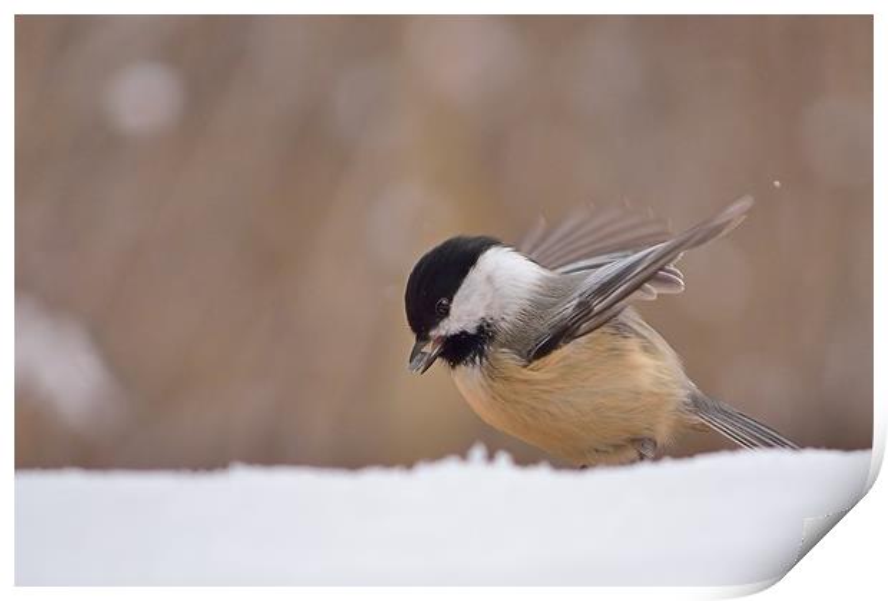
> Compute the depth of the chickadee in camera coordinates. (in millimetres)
Somewhere near 465 millimeters.
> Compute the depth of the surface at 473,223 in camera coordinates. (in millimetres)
Somewhere near 482 millimeters.
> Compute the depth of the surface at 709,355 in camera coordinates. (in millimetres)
Somewhere near 478 millimeters.
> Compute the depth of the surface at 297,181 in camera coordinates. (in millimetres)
Somewhere near 495 millimeters.
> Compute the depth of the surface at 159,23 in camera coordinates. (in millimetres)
Somewhere near 493 millimeters.
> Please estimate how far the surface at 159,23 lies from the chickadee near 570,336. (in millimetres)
Close to 155 millimeters.
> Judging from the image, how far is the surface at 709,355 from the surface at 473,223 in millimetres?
It's about 79 millimeters.
